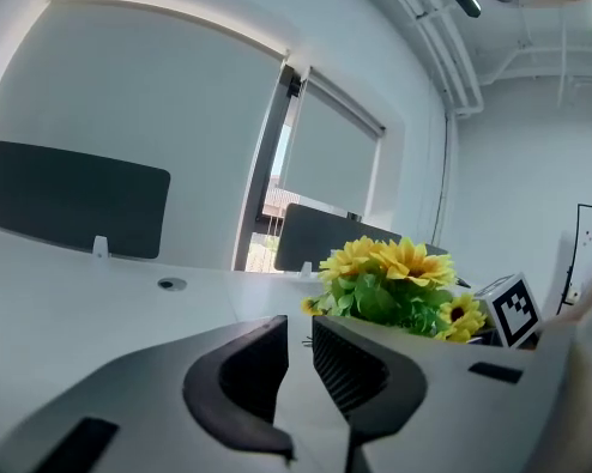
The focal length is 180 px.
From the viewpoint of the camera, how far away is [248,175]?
2.213 ft

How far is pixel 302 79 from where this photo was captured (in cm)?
74.8

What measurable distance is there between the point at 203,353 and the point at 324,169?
3.146ft

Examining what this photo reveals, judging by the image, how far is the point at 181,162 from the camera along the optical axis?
53.2 cm

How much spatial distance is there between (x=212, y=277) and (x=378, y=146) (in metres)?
1.277

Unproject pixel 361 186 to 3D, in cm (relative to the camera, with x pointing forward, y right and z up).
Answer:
(110.1, 42.1, 32.3)

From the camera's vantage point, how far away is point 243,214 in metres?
0.790

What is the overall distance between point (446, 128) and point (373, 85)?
1.536m

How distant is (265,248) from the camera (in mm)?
911

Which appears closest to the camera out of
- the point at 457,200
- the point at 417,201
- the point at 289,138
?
the point at 289,138

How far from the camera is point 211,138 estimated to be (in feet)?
1.859

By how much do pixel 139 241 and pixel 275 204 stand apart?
60.8cm

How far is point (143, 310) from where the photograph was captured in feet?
0.773

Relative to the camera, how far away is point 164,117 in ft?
1.524

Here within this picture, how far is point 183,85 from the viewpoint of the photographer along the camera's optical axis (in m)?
0.464

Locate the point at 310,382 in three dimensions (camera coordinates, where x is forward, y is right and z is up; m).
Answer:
(0.200, 0.019, -0.191)

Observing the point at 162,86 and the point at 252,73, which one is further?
the point at 252,73

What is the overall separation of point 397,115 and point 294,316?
4.154 feet

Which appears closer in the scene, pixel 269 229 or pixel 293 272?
pixel 293 272

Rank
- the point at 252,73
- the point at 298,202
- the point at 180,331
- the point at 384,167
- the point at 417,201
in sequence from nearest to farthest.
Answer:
the point at 180,331, the point at 252,73, the point at 298,202, the point at 384,167, the point at 417,201

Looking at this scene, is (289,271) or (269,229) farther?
(269,229)

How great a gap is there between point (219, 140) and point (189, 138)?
0.352 ft

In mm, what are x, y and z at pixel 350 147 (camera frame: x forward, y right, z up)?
(988, 326, 530)
